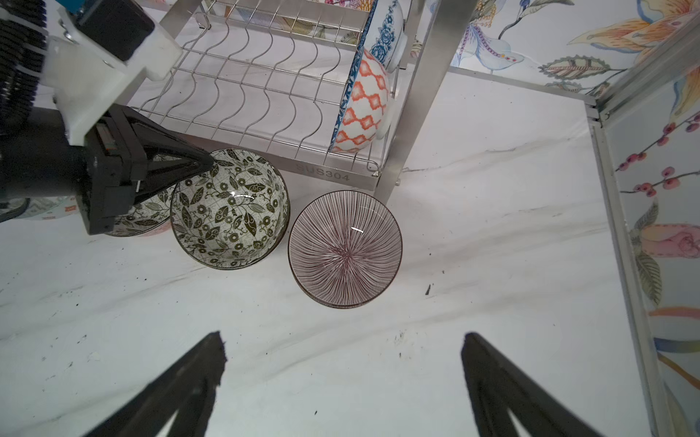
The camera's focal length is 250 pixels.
The distance from the camera to the surface at (96, 273) minus the distance to the surface at (259, 402) comes out to 0.042 metres.
